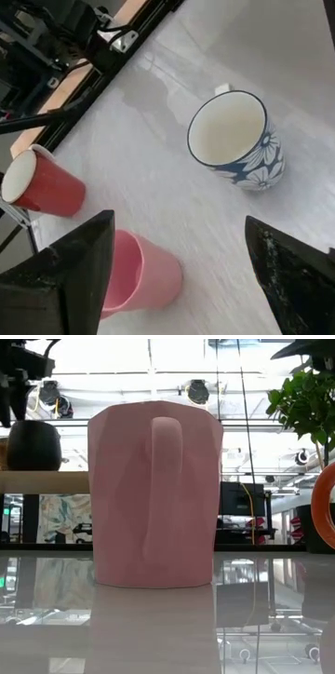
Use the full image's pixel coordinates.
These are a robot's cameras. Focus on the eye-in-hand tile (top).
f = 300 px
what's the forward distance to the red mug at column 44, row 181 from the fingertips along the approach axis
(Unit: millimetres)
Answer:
roughly 347 millimetres
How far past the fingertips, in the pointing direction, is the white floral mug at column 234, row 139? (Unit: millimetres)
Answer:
roughly 191 millimetres
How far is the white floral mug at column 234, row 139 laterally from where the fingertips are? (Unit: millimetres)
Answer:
75 millimetres right
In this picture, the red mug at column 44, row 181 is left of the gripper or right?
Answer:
left
